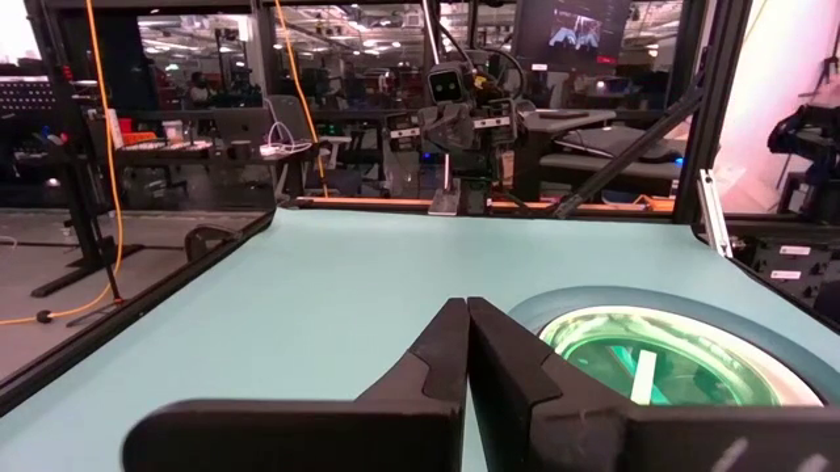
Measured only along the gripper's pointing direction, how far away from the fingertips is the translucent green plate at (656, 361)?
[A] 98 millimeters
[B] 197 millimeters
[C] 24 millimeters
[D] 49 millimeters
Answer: B
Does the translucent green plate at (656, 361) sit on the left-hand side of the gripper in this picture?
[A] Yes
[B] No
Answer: B
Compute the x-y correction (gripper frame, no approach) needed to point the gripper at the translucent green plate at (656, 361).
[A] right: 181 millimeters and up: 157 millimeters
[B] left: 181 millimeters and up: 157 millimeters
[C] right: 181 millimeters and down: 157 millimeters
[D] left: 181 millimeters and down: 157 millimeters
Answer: C
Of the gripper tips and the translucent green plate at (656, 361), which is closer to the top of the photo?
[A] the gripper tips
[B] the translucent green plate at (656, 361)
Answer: A
